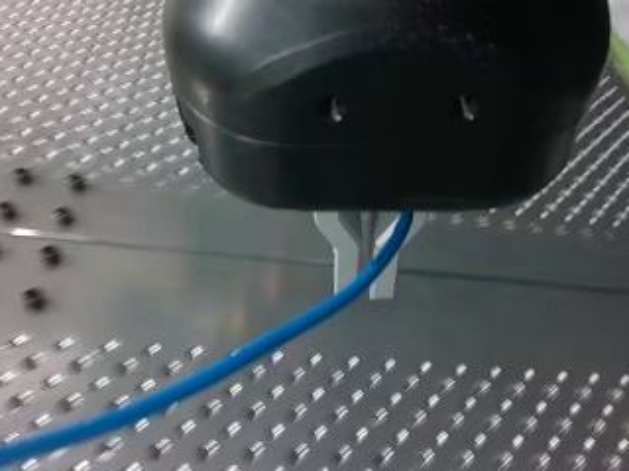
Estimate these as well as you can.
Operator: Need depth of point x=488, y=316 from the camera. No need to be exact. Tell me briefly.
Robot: Maybe 35 cm.
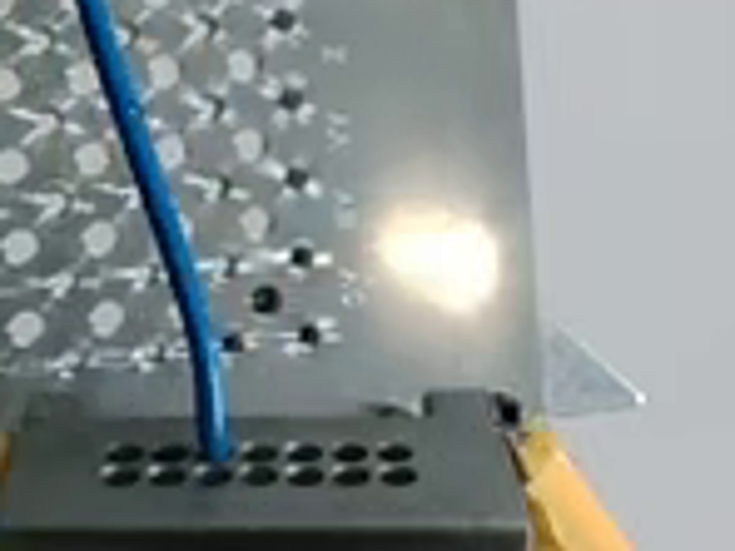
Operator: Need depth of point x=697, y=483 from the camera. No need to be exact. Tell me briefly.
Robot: Maybe 44 cm.
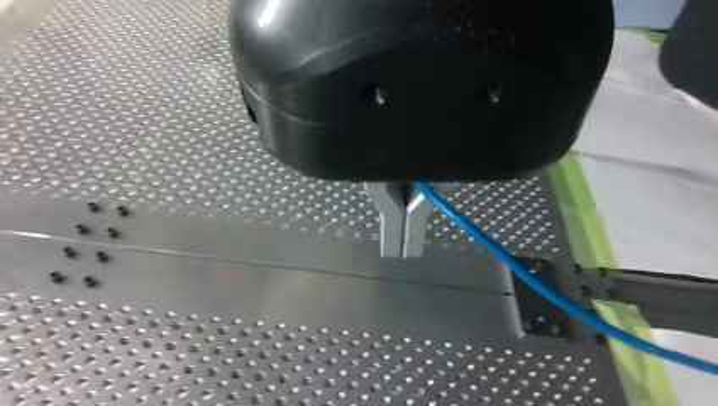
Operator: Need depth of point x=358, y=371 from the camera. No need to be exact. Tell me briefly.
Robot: Maybe 46 cm.
